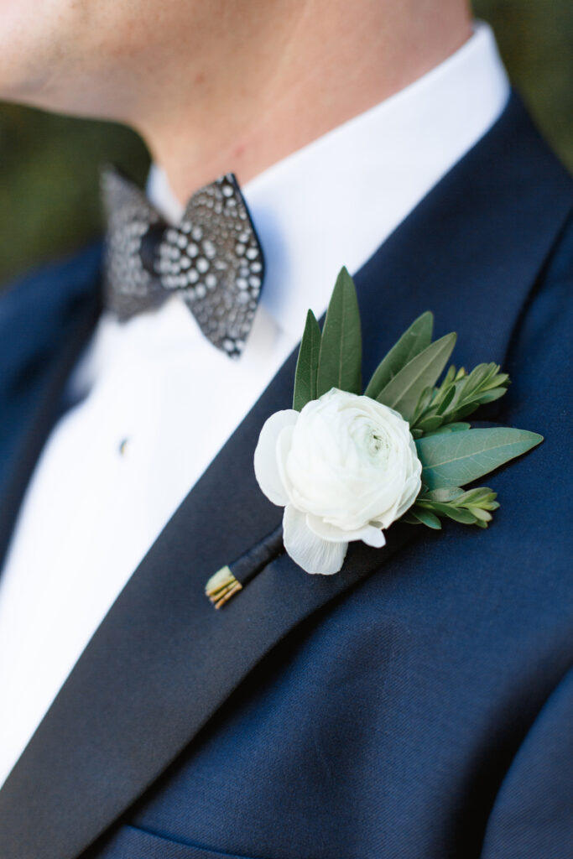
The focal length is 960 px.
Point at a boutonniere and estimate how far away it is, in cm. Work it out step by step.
Location: (373, 445)
Endpoints: (206, 590), (492, 363)
Size in the image = sqrt((492 - 206)**2 + (590 - 363)**2) = 365 px
Actual size ~ 10.5 cm
Depth = focal length * actual size / size in the image = 960 * 10.5 / 365 = 27.6 cm
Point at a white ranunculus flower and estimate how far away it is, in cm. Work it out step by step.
Location: (336, 475)
Endpoints: (304, 568), (362, 396)
Size in the image = sqrt((362 - 304)**2 + (568 - 396)**2) = 182 px
Actual size ~ 5.0 cm
Depth = focal length * actual size / size in the image = 960 * 5.0 / 182 = 26.4 cm
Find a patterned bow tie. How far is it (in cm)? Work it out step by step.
Location: (184, 257)
Endpoints: (103, 202), (256, 303)
Size in the image = sqrt((256 - 103)**2 + (303 - 202)**2) = 183 px
Actual size ~ 7.0 cm
Depth = focal length * actual size / size in the image = 960 * 7.0 / 183 = 36.7 cm
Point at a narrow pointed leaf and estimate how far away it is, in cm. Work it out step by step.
Location: (342, 340)
Endpoints: (338, 387), (346, 270)
Size in the image = sqrt((346 - 338)**2 + (387 - 270)**2) = 117 px
Actual size ~ 3.5 cm
Depth = focal length * actual size / size in the image = 960 * 3.5 / 117 = 28.7 cm
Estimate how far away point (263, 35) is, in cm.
34.2
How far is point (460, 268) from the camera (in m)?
0.336
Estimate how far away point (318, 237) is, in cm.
35.0
